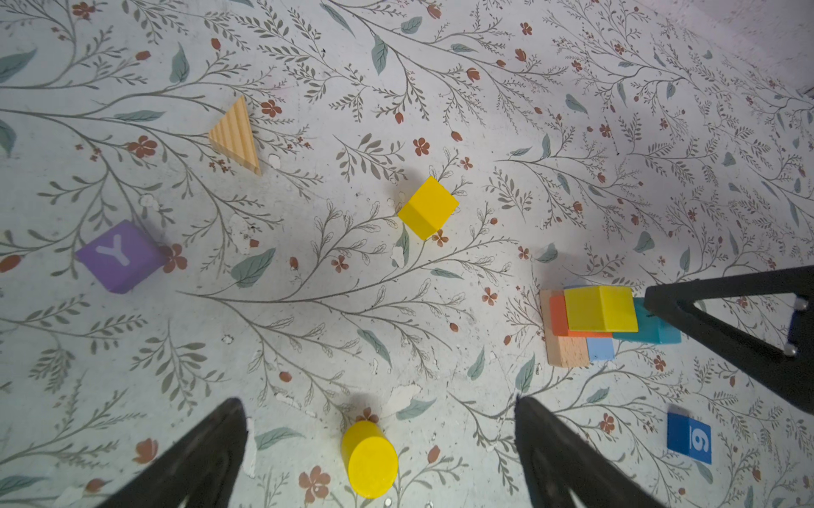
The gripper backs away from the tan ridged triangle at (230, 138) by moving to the right.
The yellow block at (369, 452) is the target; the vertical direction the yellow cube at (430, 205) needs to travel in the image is down.
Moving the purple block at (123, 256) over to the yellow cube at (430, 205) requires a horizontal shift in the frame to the right.
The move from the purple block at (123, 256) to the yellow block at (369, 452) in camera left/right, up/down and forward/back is 0.144 m right, 0.106 m down and 0.001 m back.
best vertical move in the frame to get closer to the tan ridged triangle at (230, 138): up
